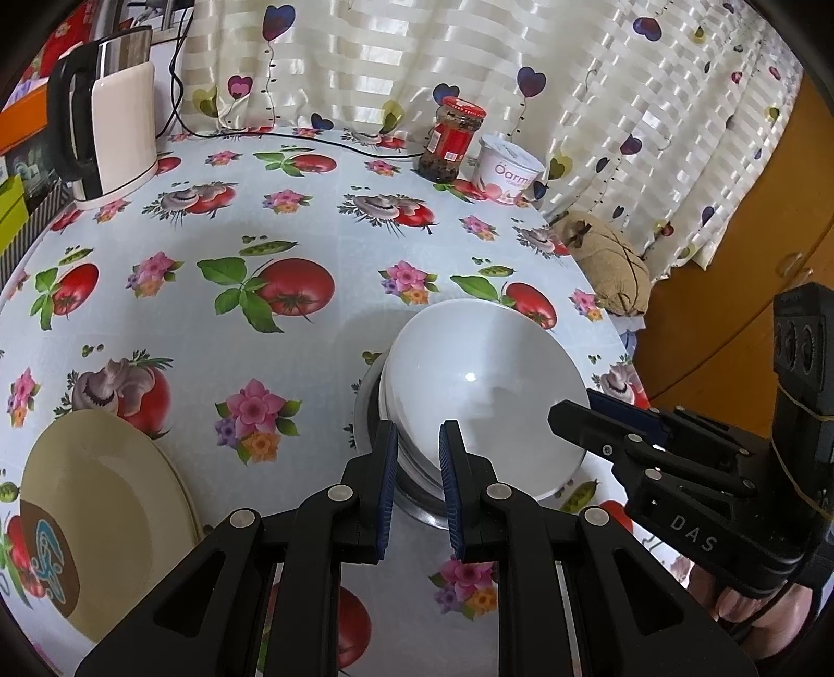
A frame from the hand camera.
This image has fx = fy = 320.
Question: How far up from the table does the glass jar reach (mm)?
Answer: 128

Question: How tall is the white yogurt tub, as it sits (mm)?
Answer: 82

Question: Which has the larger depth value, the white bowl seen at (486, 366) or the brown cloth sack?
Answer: brown cloth sack

